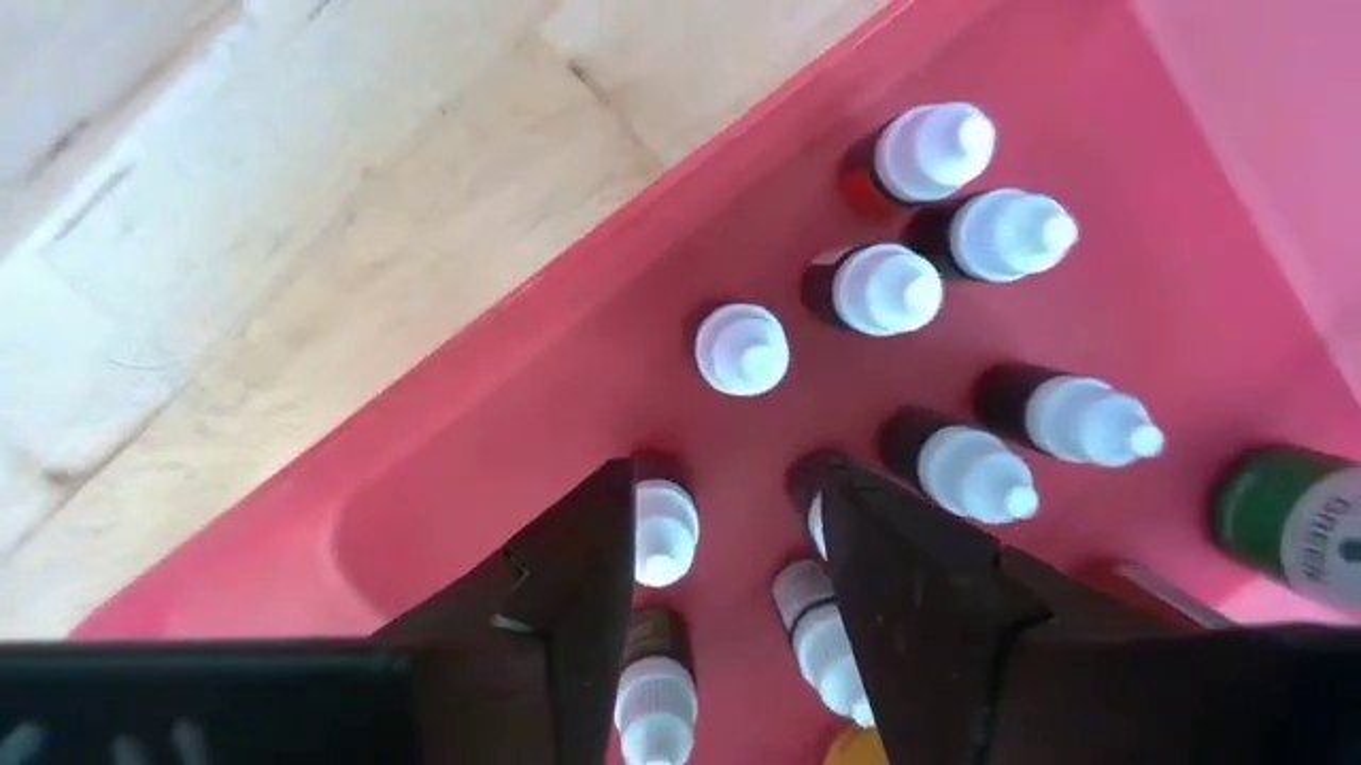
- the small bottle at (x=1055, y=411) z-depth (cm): 14
